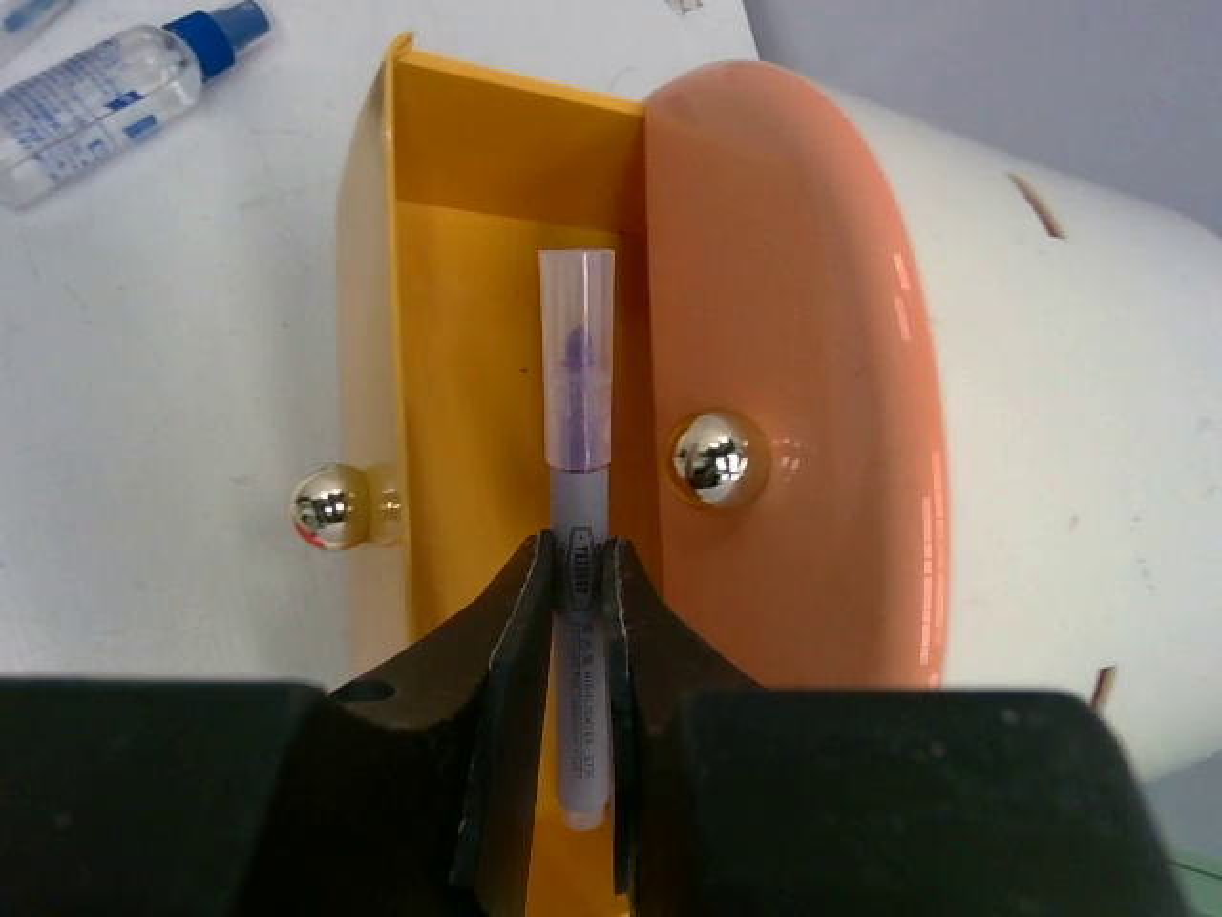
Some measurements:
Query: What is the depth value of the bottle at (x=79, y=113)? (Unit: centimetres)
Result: Around 27.7 cm
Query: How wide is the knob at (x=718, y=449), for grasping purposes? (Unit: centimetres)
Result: Around 2.1 cm
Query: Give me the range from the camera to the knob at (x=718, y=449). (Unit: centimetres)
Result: Around 15.8 cm
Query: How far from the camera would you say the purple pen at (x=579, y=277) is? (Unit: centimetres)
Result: Around 12.8 cm
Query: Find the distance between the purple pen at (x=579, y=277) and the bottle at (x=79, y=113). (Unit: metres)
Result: Around 0.265 m
